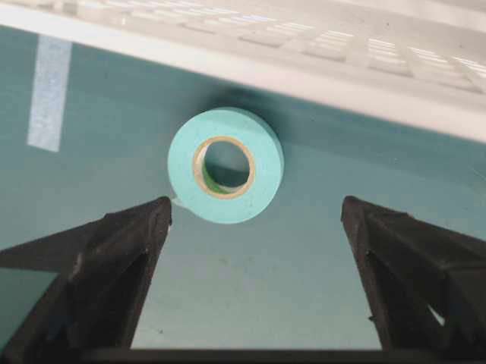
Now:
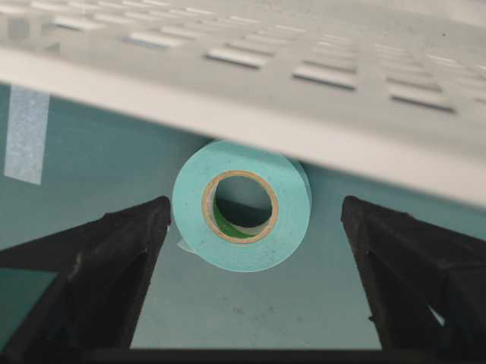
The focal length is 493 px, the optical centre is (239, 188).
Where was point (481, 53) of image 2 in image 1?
[417, 39]
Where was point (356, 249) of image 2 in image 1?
on the gripper
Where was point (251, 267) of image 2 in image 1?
[233, 218]
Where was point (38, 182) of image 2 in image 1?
[55, 150]
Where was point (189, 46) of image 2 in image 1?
[171, 20]
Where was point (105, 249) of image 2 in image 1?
on the gripper
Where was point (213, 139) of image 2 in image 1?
[203, 110]
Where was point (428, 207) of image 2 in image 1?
[380, 168]
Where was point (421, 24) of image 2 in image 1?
[370, 16]
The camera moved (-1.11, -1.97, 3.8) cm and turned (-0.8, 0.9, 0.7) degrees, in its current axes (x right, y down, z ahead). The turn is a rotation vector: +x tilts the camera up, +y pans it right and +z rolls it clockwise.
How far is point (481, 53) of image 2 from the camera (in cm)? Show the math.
Match in image 1: (417, 39)
Lens distortion: small
Corrected for the turn = (417, 39) rotated by (0.8, -0.9, -0.7) degrees = (407, 30)
Shift in x = 407 - 481 = -74 px
Pixels from centre = 407 - 239 = 168 px
Depth = (focal length * move right - pixels from centre * move ahead) / shift = (493 * (-1.11) - 168 * 3.8) / (-74) = (-547.23 - 638.4) / (-74) = -1185.63 / (-74) = 16.0 cm
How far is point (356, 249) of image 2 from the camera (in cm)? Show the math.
Match in image 1: it moves with the camera, so can't triangulate
Depth: about 13.8 cm
